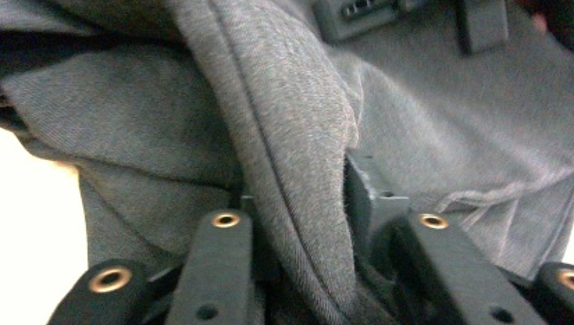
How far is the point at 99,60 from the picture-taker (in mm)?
118

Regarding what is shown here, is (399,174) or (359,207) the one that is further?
(399,174)

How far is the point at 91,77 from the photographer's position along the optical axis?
4.48 inches

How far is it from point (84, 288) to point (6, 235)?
0.093 metres

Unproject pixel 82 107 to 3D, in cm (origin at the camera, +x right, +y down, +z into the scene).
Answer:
(-7.4, -2.0, 10.7)

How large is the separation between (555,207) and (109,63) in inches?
8.26

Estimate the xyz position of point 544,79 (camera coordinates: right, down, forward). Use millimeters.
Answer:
(134, -43, 157)

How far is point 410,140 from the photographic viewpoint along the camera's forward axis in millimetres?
135

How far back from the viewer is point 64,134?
101 millimetres

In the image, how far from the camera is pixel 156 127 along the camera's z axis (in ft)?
0.376

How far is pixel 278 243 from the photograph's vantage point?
72mm

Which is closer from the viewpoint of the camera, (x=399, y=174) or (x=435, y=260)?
(x=435, y=260)

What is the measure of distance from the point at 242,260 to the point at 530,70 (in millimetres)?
182

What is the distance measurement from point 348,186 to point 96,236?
0.292 ft

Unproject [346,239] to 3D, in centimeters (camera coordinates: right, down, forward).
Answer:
(1.5, 1.9, 7.5)

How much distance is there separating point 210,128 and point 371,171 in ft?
0.212

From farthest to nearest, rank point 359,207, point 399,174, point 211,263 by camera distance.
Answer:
point 399,174 → point 359,207 → point 211,263

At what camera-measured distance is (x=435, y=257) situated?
2.41 inches

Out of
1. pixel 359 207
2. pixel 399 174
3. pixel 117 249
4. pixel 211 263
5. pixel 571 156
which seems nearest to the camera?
pixel 211 263

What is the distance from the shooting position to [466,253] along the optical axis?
62 millimetres

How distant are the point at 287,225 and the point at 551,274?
0.055 metres

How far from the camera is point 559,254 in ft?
0.445

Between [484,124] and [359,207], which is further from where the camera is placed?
[484,124]
